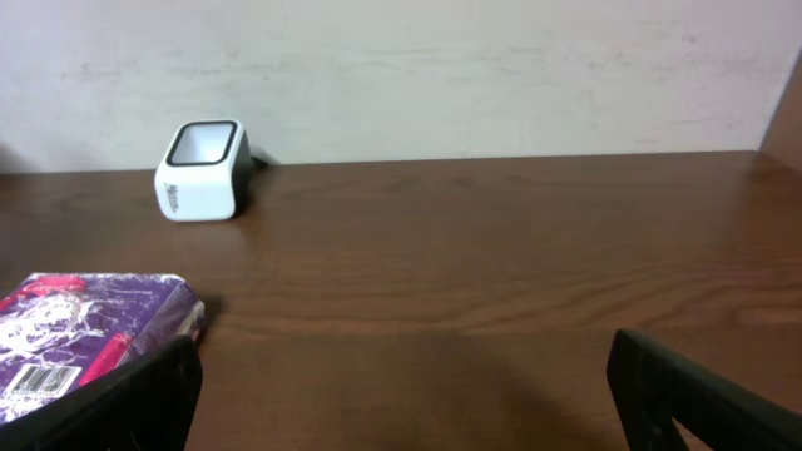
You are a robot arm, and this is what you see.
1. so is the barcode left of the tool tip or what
yes
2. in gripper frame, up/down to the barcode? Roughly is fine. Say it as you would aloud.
down by ten centimetres
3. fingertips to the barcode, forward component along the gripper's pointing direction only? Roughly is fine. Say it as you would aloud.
nine centimetres
